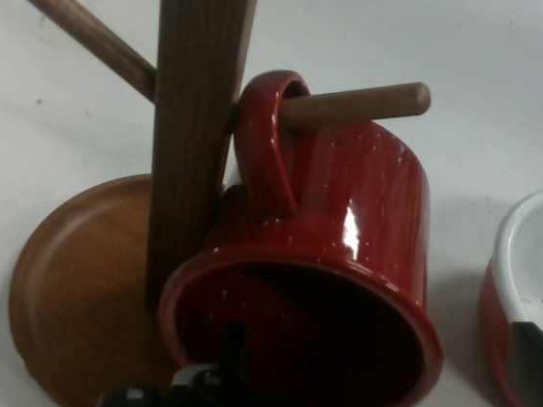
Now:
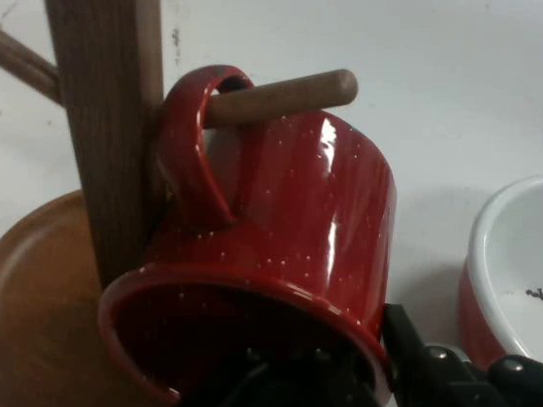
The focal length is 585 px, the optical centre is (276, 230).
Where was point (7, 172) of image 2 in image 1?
[47, 160]
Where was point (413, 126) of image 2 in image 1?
[437, 135]
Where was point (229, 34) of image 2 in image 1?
[261, 36]
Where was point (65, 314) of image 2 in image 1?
[104, 298]
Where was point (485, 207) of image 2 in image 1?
[512, 216]
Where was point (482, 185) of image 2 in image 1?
[502, 195]
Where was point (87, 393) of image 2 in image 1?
[125, 375]
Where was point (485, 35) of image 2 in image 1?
[508, 50]
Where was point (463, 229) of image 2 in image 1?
[484, 237]
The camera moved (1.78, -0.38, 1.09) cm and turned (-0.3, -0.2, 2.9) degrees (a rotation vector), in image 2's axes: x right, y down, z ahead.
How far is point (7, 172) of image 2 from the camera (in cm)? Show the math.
Same point in image 1: (47, 160)
Lens distortion: small
With the camera's turn undone = (47, 160) rotated by (0.3, 0.2, -2.9) degrees = (46, 169)
Shift in x = 46 - 7 = 39 px
Pixels from centre = 46 - 276 = -230 px
Depth = (focal length · move right - pixels from centre · move ahead) / shift = (585 · 1.78 - (-230) · 1.09) / 39 = (1041.3 - (-250.7)) / 39 = 1292 / 39 = 33.1 cm
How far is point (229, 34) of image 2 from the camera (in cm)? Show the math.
Same point in image 1: (261, 36)
Lens distortion: small
With the camera's turn undone = (261, 36) rotated by (0.3, 0.2, -2.9) degrees = (253, 34)
Shift in x = 253 - 229 = 24 px
Pixels from centre = 253 - 276 = -23 px
Depth = (focal length · move right - pixels from centre · move ahead) / shift = (585 · 1.78 - (-23) · 1.09) / 24 = (1041.3 - (-25.07)) / 24 = 1066.37 / 24 = 44.4 cm
